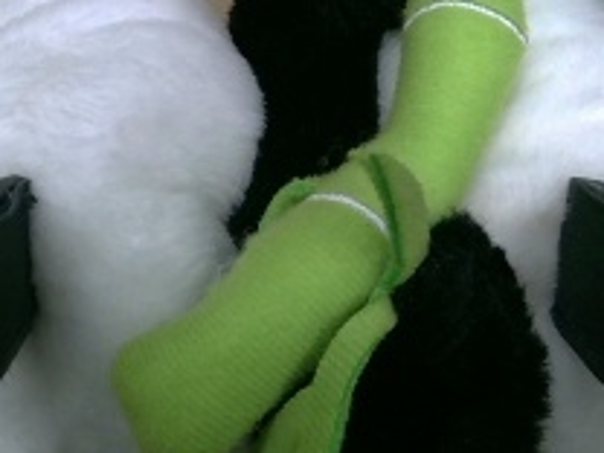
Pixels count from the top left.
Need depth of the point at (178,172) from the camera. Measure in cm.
10 cm.
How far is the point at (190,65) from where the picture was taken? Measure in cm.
10 cm.
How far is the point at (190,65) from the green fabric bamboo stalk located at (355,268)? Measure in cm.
5 cm.
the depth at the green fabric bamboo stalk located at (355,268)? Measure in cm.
8 cm.
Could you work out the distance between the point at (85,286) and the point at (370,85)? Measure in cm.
6 cm.
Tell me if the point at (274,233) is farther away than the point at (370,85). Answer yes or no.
No.
